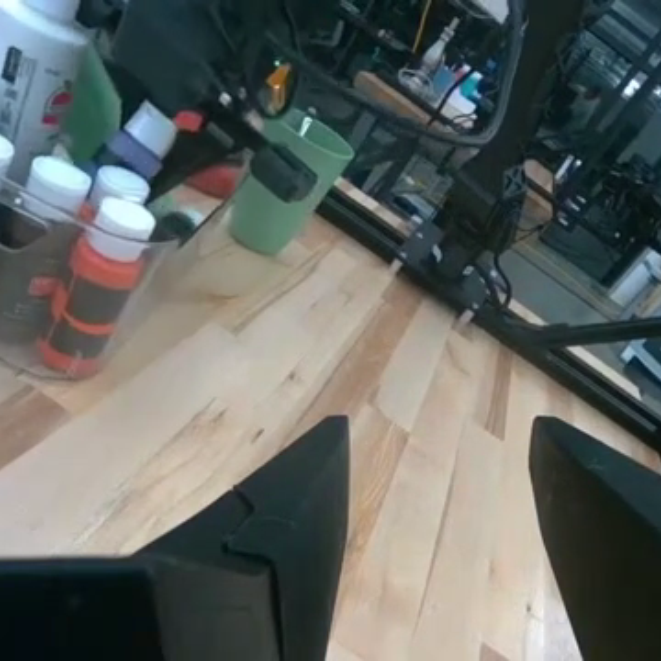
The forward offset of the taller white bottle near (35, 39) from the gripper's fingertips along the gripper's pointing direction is 250 millimeters.
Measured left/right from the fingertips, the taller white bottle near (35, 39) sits 204 millimeters to the left.
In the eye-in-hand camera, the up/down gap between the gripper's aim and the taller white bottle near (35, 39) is 97 millimeters up.
